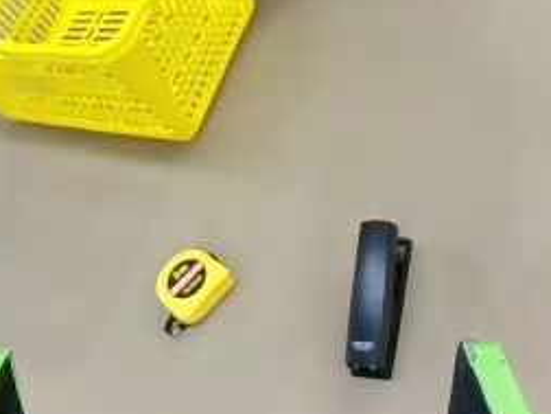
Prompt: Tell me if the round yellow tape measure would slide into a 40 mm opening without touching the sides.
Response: no

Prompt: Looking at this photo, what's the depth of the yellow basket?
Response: about 1002 mm

